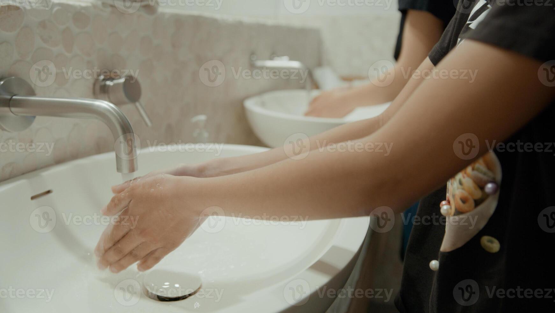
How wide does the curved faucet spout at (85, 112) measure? 0.022 metres
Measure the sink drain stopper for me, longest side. 0.070 metres
